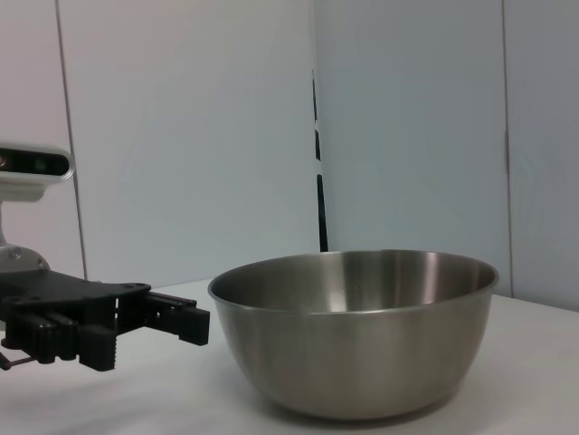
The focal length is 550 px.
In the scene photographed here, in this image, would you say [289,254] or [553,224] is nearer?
[553,224]

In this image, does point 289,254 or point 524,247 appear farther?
point 289,254

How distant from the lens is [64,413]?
1.464 ft

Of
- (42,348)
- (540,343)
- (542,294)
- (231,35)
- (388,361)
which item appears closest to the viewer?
(42,348)

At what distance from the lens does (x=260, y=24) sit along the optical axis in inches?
34.74

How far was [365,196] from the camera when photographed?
901 millimetres

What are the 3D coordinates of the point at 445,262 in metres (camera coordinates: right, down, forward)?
(0.135, 0.039, 0.494)

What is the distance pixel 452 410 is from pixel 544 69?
0.403 m

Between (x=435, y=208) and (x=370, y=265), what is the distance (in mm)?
276

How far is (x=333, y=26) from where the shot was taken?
903 mm

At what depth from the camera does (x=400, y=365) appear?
1.194 ft

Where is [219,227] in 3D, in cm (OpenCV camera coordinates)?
(-12.1, 1.3, 87.1)

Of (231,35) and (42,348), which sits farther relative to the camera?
(231,35)

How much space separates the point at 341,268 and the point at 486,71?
12.77 inches

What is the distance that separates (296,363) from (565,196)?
1.333ft

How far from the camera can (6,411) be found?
0.454 metres

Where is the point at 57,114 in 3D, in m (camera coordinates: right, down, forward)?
(-0.315, -0.138, 0.732)

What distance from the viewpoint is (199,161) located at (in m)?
0.843

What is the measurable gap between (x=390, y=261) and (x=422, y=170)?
0.964 ft

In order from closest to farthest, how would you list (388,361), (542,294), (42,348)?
(42,348), (388,361), (542,294)

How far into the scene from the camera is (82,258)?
0.766 metres

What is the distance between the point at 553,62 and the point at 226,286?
1.418ft

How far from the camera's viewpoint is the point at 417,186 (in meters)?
0.803
